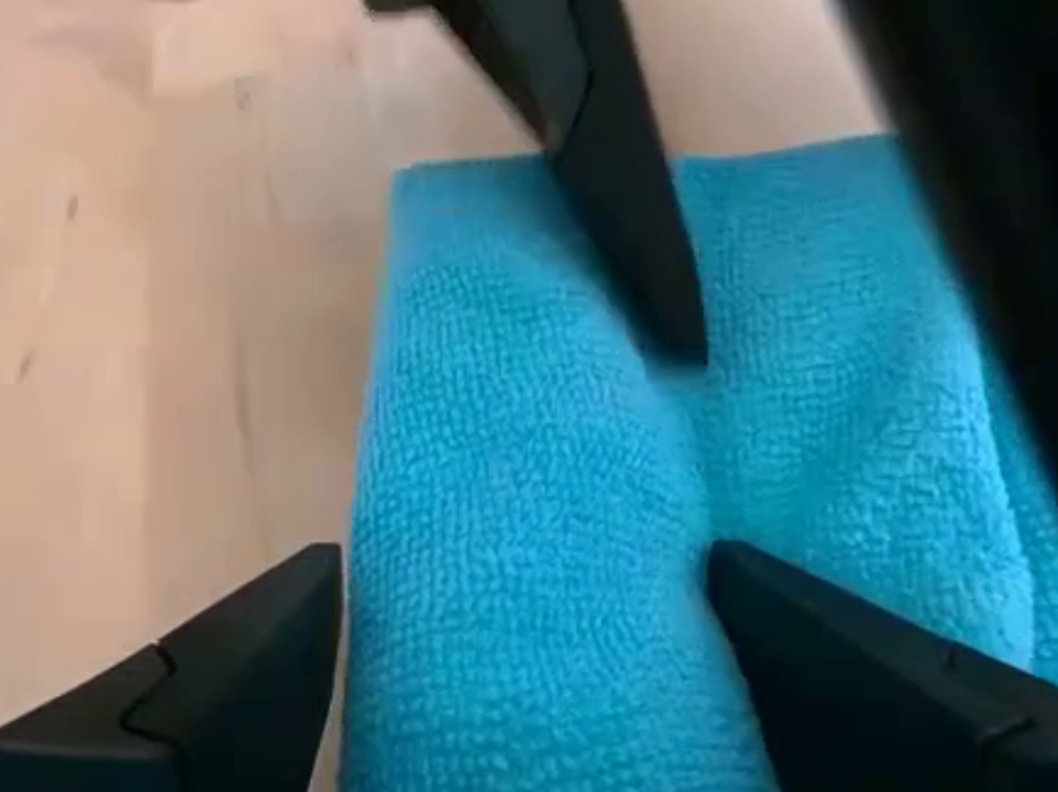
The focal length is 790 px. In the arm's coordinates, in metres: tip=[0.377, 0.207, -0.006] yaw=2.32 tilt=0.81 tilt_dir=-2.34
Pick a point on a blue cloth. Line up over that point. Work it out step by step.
Blue cloth: at (553, 749)
Spot straight below the gripper: (542, 571)
Error right in the picture ≈ -0.001 m
Error up in the picture ≈ -0.024 m
Picture right, in the arm's axes = (cos(yaw), sin(yaw)) = (cos(2.32), sin(2.32)) = (-0.681, 0.732)
Picture up, in the arm's axes = (-sin(yaw), cos(yaw)) = (-0.732, -0.681)
Move = error right * picture right + error up * picture up = -0.001 * (-0.681, 0.732) + (-0.024) * (-0.732, -0.681) = (0.018, 0.016) m
New position = tip + move = (0.377, 0.207) + (0.018, 0.016) = (0.395, 0.223) m
Length of the move = sqrt(0.018^2 + 0.016^2) = 0.024 m
Lined up to begin with (within 0.02 m)? 0.024 >= 0.02, so no
